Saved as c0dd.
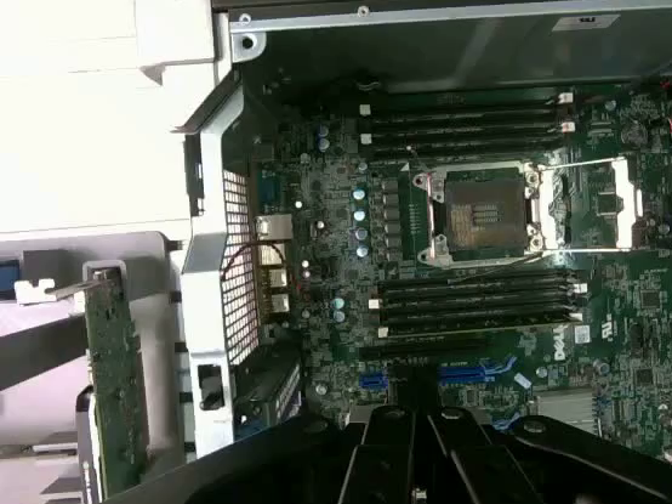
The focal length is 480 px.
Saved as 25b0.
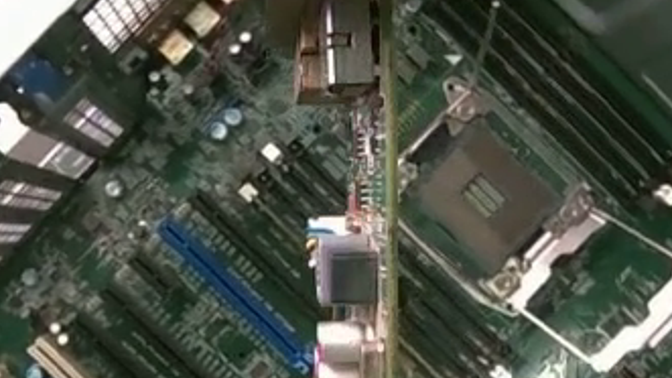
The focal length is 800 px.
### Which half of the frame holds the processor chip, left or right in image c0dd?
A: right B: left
A: right

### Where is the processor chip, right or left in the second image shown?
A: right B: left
A: right

